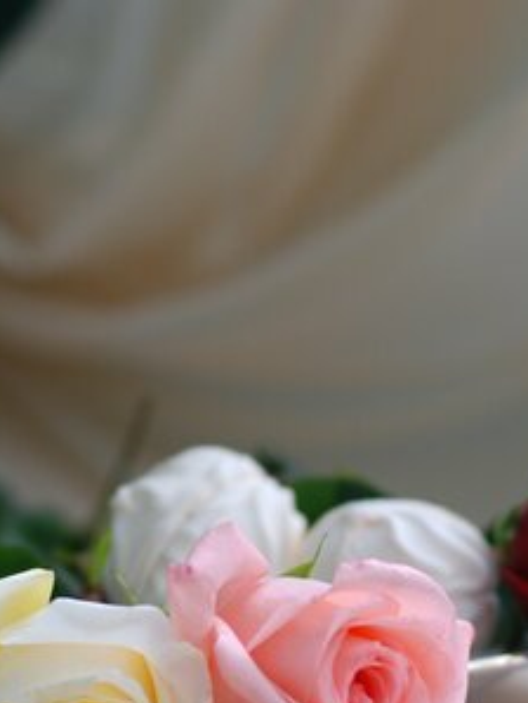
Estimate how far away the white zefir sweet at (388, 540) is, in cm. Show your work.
Opposite edges: (307, 533), (497, 617)
Physical span ≈ 7.8 cm
Span in pixels = √((497 - 307)² + (617 - 533)²) = 208 px
Focal length ≈ 1750 px
Depth = focal length × physical span / span in pixels = 1750 × 7.8 / 208 = 65.6 cm
